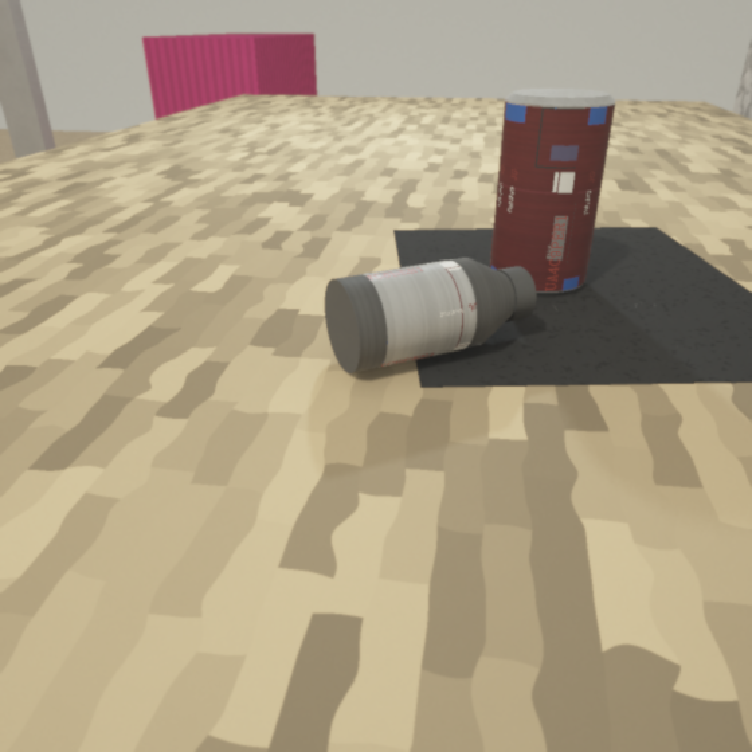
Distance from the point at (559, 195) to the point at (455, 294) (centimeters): 11.8
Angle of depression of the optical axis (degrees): 30
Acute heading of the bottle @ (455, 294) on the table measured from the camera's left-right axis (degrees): 24
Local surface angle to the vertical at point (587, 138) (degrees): 0
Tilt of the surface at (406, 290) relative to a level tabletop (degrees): 35
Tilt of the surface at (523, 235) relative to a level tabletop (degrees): 90
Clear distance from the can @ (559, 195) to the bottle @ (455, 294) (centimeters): 4.6
